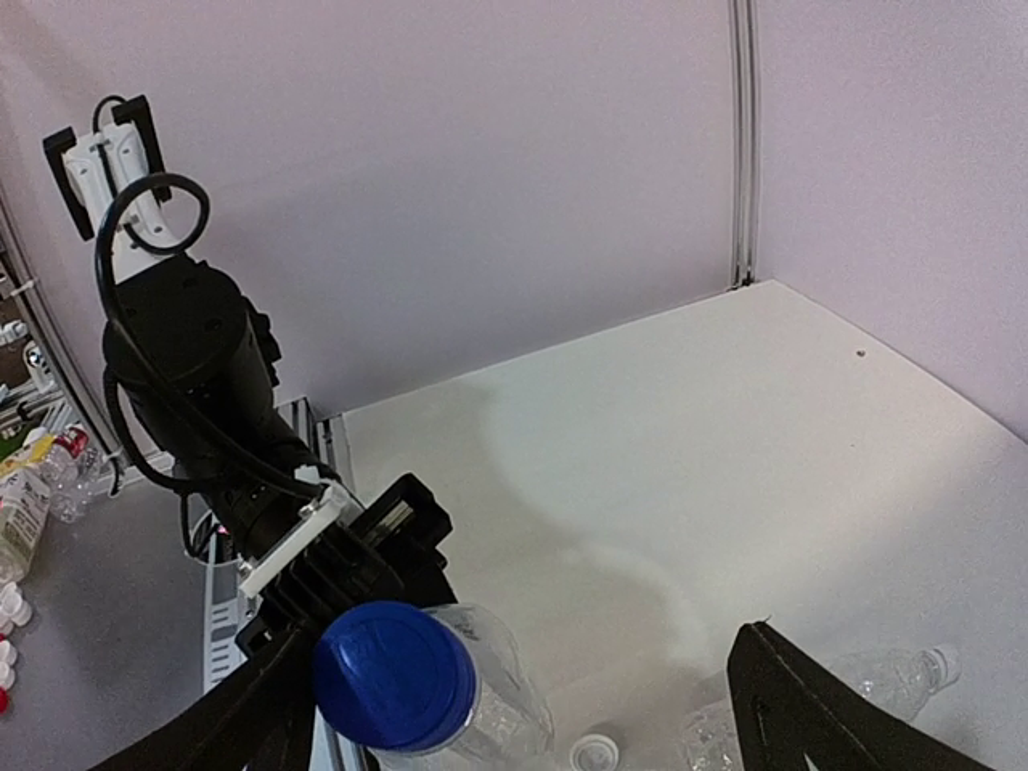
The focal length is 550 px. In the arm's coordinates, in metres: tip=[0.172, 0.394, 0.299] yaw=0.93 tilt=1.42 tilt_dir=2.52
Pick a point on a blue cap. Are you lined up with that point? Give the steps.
Blue cap: at (397, 673)
Where the gripper would land if lowered straight down: below the image
Offset right in the image ≈ -0.021 m
Offset up in the image ≈ -0.006 m (as if seen from straight overhead; perspective puts the point's pixel above the landing spot)
Image right, in the arm's axes = (cos(yaw), sin(yaw)) = (cos(0.93), sin(0.93)) = (0.598, 0.802)
Image up, in the arm's axes = (-sin(yaw), cos(yaw)) = (-0.802, 0.598)
Move = offset right × image right + offset up × image up = -0.021 × (0.598, 0.802) + (-0.006) × (-0.802, 0.598) = (-0.008, -0.020) m
Target = tip + move = (0.172, 0.394) + (-0.008, -0.020) = (0.164, 0.374) m
Distance to move = √((-0.008)² + (-0.020)²) = 0.022 m
Lined up (within 0.02 m)? 0.022 ≥ 0.02, so no
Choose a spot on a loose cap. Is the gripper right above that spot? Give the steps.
Loose cap: at (596, 749)
Where the gripper would land if lowered straight down: below the image
Offset right in the image ≈ 0.009 m
Offset up in the image ≈ 0.074 m
Image right, in the arm's axes = (cos(yaw), sin(yaw)) = (cos(0.93), sin(0.93)) = (0.598, 0.802)
Image up, in the arm's axes = (-sin(yaw), cos(yaw)) = (-0.802, 0.598)
Move = offset right × image right + offset up × image up = 0.009 × (0.598, 0.802) + 0.074 × (-0.802, 0.598) = (-0.054, 0.051) m
Target = tip + move = (0.172, 0.394) + (-0.054, 0.051) = (0.118, 0.445) m
Distance to move = √((-0.054)² + 0.051²) = 0.074 m
Lined up (within 0.02 m)? 0.074 ≥ 0.02, so no
